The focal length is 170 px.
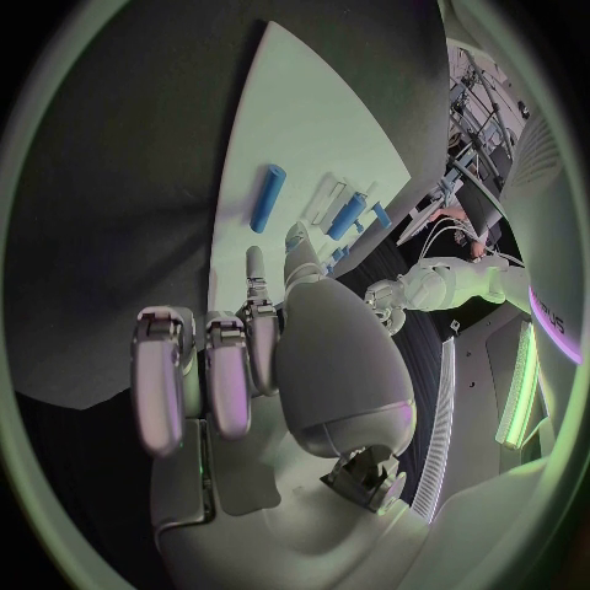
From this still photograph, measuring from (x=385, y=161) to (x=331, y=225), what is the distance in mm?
115

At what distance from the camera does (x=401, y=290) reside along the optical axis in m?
0.37

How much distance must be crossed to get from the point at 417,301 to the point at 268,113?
41.2 centimetres

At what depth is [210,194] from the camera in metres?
0.11

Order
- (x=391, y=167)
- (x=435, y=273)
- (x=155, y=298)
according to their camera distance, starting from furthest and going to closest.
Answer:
(x=435, y=273) → (x=391, y=167) → (x=155, y=298)

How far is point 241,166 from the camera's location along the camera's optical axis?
100 millimetres

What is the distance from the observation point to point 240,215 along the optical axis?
13.5cm

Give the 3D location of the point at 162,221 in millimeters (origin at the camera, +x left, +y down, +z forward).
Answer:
(93, -42, 96)

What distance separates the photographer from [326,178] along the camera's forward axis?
159 mm

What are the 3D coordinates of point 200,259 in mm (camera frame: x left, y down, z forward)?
(90, -27, 151)

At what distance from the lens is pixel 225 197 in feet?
0.37

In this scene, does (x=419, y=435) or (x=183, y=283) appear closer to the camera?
(x=183, y=283)

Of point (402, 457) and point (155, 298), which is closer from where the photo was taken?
point (155, 298)

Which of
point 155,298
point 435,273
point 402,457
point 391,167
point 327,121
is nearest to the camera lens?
point 327,121

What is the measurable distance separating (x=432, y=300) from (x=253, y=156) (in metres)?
0.43

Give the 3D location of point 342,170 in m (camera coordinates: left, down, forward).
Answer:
(-0.057, -0.110, 0.161)

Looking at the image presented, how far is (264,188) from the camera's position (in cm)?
11.5

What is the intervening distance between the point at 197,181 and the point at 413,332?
225.4 cm

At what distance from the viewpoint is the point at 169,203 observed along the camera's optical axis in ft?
0.29

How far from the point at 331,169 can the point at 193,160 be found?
129mm

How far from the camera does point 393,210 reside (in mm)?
424

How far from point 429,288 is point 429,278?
0.063ft

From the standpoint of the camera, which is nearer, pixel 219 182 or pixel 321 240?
pixel 219 182
